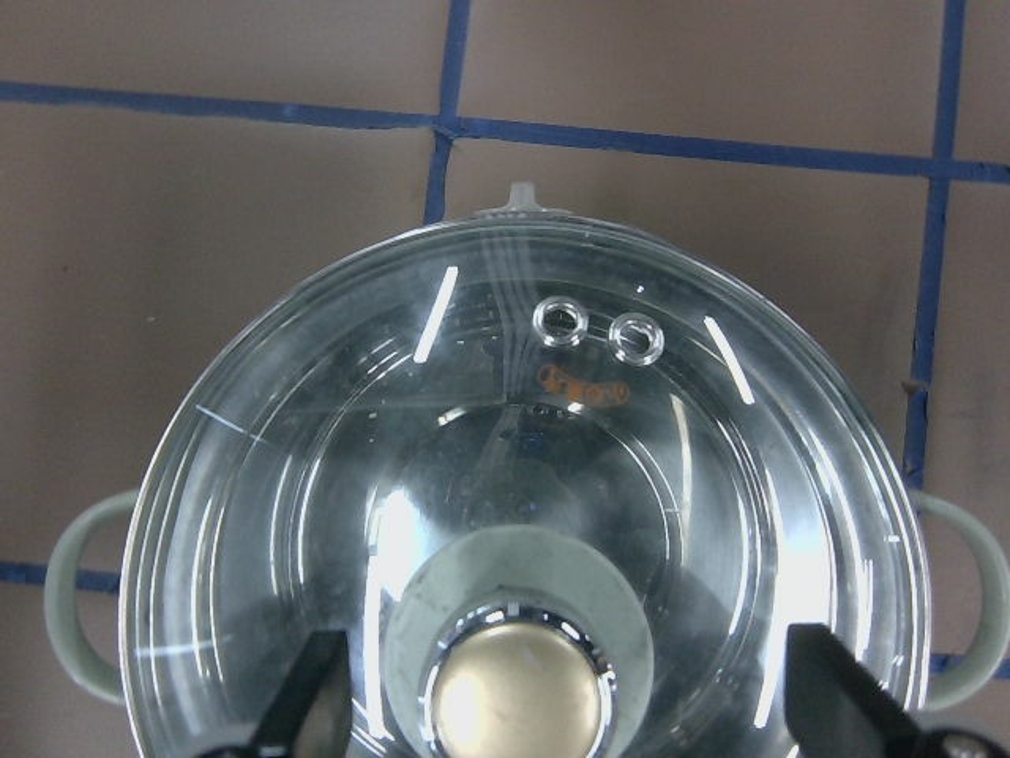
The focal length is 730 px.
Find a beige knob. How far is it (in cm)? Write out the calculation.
Pixel: (516, 690)
Endpoints: (433, 689), (598, 689)
Apparent span = 598 - 433 = 165 px
Actual span: about 3.6 cm
Distance from the camera = focal length * actual span / apparent span = 730 * 3.6 / 165 = 15.9 cm
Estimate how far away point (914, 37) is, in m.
0.347
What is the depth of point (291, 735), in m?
0.110
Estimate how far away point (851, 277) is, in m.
0.346
